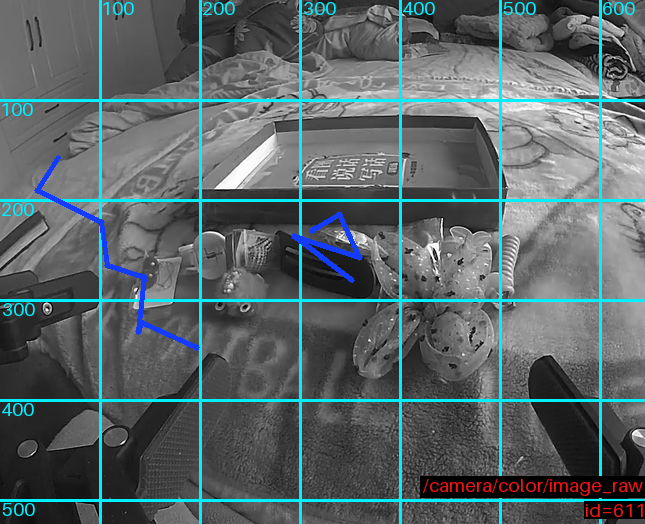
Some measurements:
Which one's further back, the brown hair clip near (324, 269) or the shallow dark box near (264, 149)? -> the shallow dark box
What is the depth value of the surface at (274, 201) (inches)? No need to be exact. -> 13 inches
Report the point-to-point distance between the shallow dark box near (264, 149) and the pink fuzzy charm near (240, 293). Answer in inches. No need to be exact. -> 12 inches
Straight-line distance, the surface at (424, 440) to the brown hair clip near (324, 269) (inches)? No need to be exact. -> 6 inches
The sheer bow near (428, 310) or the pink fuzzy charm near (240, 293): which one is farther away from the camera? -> the pink fuzzy charm
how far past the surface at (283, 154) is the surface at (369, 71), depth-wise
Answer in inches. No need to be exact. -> 22 inches
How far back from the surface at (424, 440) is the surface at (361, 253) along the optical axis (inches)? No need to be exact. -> 3 inches
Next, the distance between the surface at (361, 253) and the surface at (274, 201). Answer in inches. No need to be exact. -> 5 inches
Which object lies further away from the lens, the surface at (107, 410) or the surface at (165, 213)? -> the surface at (165, 213)
